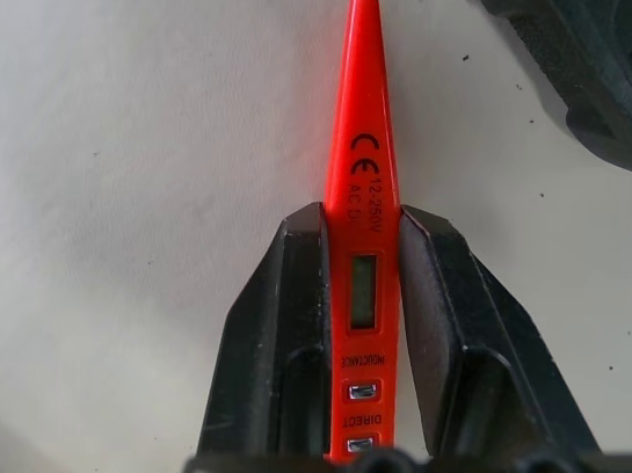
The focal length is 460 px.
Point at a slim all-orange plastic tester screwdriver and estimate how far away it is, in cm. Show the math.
Position in the image: (361, 205)
Endpoints: (327, 189), (396, 187)
Apparent size = √((396 - 327)² + (189 - 187)²) = 69 px
Physical size ≈ 1.4 cm
Depth = focal length · physical size / apparent size = 460 · 1.4 / 69 = 9.3 cm
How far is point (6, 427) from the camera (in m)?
0.11
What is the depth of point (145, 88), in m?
0.09
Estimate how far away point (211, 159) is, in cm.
9.8
